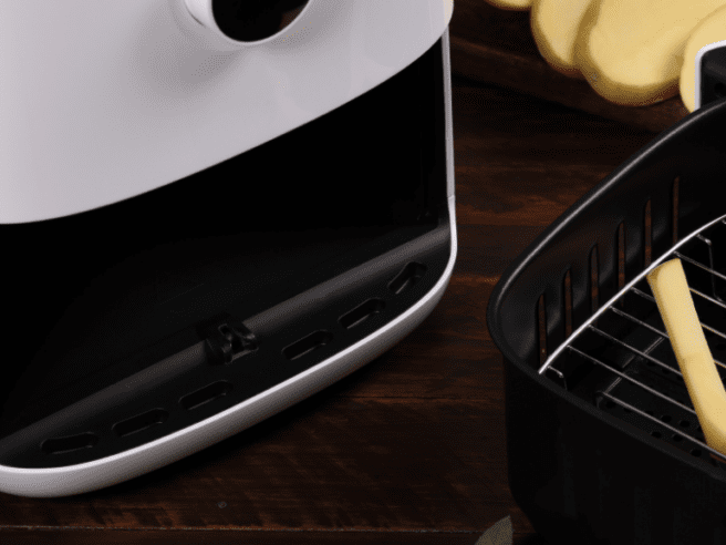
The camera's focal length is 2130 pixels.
The camera is separated from the vent hole on basket seen at (x=541, y=328) by 30 inches.
